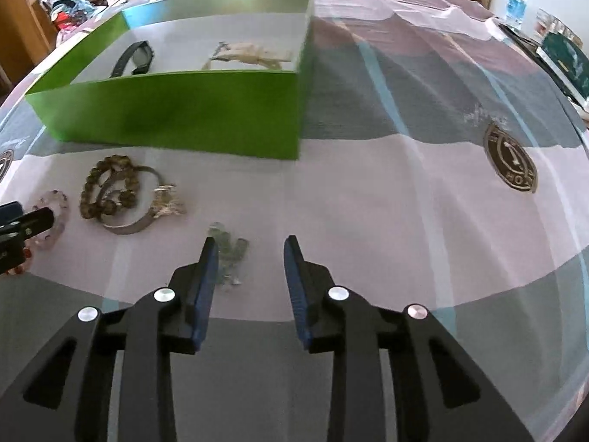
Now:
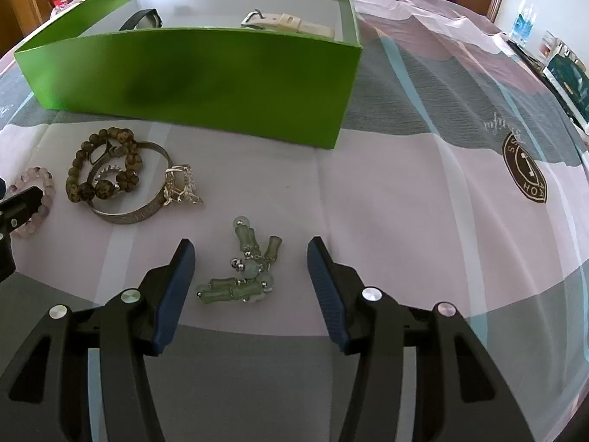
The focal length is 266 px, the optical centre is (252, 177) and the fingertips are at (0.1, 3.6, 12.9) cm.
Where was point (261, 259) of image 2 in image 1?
[229, 257]
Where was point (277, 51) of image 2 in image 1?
[237, 84]
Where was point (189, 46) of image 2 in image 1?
[168, 86]
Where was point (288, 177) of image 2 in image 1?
[257, 188]
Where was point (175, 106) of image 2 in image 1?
[164, 133]
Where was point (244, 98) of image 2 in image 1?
[215, 124]
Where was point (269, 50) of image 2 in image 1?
[230, 84]
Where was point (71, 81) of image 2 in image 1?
[76, 117]
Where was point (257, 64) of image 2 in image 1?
[223, 96]
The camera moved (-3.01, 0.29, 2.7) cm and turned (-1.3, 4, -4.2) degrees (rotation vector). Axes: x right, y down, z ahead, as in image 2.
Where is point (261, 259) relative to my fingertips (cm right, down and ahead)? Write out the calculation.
Same point in image 1: (229, 257)
Lens distortion: small
With the camera's turn undone = (229, 257) rotated by (1.3, -4, 4.2) degrees = (205, 249)
Shift in x = 205 - 261 = -56 px
Pixels from centre = 205 - 252 = -47 px
Depth = (focal length × move right - pixels from centre × move ahead) / shift = (266 × (-3.01) - (-47) × 2.7) / (-56) = (-800.66 - (-126.9)) / (-56) = -673.76 / (-56) = 12.0 cm
Right of the camera = (x - centre x) × depth / focal length = (261 - 252) × 12.0 / 266 = 0.4 cm
Down from the camera = (y - centre y) × depth / focal length = (259 - 177) × 12.0 / 266 = 3.7 cm
From the fingertips = (right, down, depth) - fingertips = (0.4, 3.7, 12.0) - (0.1, 3.6, 12.9) = (0.3, 0.1, -0.9) cm
Between the fingers? yes
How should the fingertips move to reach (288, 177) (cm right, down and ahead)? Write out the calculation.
Same point in image 1: (257, 188)
Lens distortion: small
With the camera's turn undone = (257, 188) rotated by (1.3, -4, 4.2) degrees = (238, 182)
Shift in x = 238 - 288 = -50 px
Pixels from centre = 238 - 252 = -14 px
Depth = (focal length × move right - pixels from centre × move ahead) / shift = (266 × (-3.01) - (-14) × 2.7) / (-50) = (-800.66 - (-37.8)) / (-50) = -762.86 / (-50) = 15.3 cm
Right of the camera = (x - centre x) × depth / focal length = (288 - 252) × 15.3 / 266 = 2.1 cm
Down from the camera = (y - centre y) × depth / focal length = (177 - 177) × 15.3 / 266 = 0.0 cm
From the fingertips = (right, down, depth) - fingertips = (2.1, 0.0, 15.3) - (0.1, 3.6, 12.9) = (2.0, -3.6, 2.4) cm
Between the fingers? no
